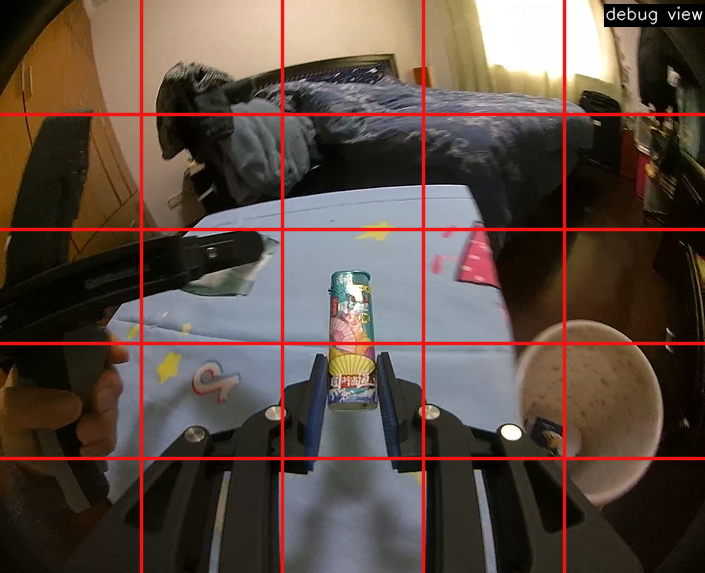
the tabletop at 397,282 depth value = 250mm.
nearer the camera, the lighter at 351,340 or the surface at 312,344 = The lighter at 351,340.
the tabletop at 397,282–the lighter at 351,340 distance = 143mm.
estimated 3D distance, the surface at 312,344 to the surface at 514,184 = 643mm.
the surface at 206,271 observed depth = 109mm.
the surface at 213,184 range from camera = 1261mm.
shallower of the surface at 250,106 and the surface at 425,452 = The surface at 425,452.
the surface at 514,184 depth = 560mm.
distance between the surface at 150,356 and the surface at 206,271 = 235mm.
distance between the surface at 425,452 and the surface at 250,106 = 1010mm.
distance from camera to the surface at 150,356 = 247mm.
